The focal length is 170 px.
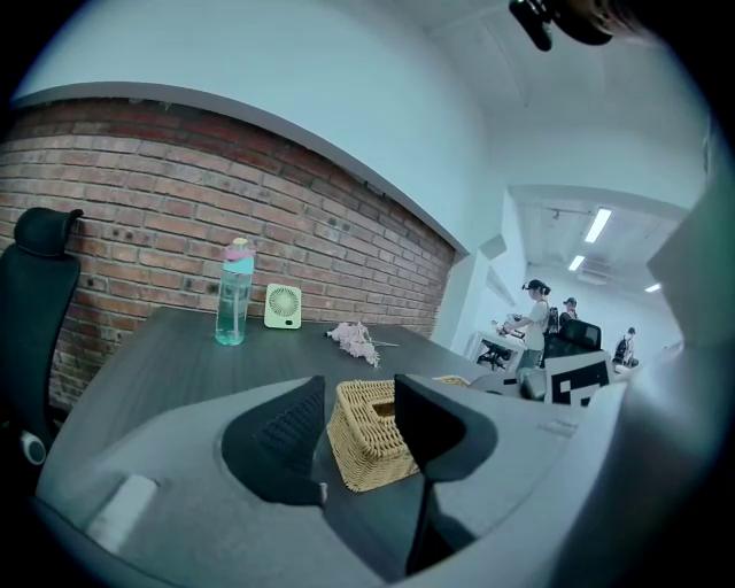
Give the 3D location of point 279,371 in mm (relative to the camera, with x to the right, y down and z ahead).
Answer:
(-200, 184, 357)

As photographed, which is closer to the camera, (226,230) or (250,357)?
(250,357)

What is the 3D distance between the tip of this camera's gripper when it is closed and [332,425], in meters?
0.200

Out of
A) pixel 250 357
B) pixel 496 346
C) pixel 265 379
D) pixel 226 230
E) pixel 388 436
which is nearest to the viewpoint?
pixel 388 436

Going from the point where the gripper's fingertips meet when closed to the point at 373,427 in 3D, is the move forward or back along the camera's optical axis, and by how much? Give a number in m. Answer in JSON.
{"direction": "forward", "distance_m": 0.063}

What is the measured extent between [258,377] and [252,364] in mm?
50

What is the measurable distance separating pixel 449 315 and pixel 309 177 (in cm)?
137.5

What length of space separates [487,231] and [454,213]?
0.407 m

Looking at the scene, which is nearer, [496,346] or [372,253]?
[372,253]

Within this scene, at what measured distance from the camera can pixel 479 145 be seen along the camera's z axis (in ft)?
3.716

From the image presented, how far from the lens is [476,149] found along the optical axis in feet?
3.605

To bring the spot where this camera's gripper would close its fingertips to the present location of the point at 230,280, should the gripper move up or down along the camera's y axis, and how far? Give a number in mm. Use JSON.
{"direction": "up", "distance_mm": 81}

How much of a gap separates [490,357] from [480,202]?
2.934m

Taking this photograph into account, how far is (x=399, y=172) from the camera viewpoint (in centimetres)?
68.9

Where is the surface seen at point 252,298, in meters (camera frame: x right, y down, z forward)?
(-0.425, 0.022, 0.580)

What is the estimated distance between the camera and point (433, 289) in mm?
1317

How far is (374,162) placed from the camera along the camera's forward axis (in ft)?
1.988

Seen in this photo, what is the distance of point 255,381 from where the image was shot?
29.7 cm

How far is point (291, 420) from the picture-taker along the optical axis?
0.075m

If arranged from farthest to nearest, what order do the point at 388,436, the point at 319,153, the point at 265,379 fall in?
1. the point at 319,153
2. the point at 265,379
3. the point at 388,436

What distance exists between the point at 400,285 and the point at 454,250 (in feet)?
2.322

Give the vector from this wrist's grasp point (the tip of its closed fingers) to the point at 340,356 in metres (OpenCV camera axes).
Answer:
(-0.087, 0.148, 0.408)

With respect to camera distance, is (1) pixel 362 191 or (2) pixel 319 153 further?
(1) pixel 362 191

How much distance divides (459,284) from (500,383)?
1350 millimetres

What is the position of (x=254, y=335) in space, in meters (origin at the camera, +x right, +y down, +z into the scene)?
(-0.341, 0.134, 0.470)

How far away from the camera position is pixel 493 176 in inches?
45.80

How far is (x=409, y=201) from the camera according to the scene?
793mm
